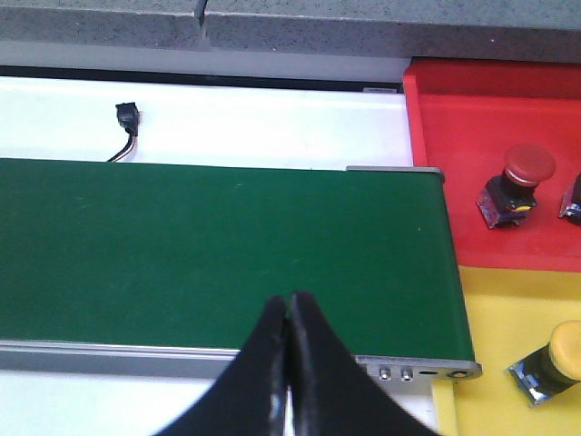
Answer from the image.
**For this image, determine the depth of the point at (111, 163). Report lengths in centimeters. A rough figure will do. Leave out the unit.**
36

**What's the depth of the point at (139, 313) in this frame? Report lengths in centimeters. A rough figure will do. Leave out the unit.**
29

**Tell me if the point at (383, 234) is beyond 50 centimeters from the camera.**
No

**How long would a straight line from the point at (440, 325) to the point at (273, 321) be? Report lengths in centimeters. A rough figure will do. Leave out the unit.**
22

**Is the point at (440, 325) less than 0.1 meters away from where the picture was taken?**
No

